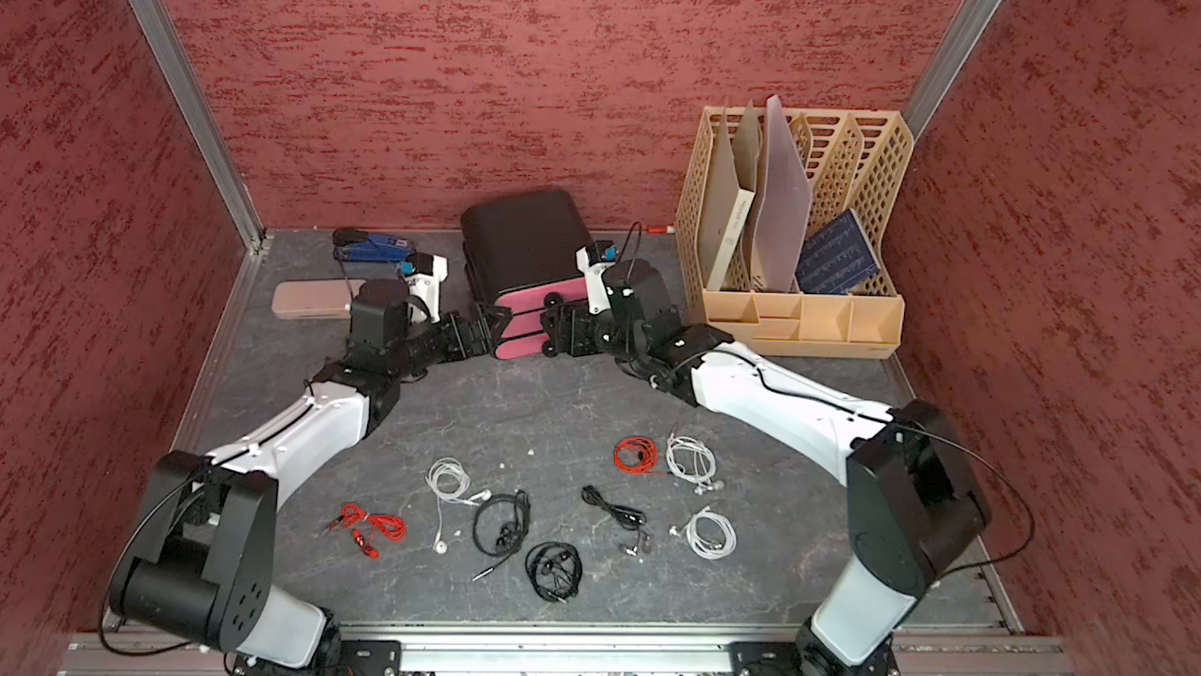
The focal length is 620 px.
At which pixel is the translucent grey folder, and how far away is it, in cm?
(780, 221), 104.5 cm
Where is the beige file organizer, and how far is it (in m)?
(781, 221), 1.040 m
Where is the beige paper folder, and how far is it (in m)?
(738, 142), 1.053 m
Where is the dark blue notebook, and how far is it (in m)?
(836, 256), 1.039 m
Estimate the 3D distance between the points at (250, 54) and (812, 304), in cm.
99.6
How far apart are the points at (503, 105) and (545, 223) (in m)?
0.21
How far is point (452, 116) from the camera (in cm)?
106.2
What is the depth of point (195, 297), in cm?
106.4
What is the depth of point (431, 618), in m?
0.80
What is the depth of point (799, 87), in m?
1.02
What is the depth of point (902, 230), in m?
1.10
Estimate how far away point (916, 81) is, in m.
1.01
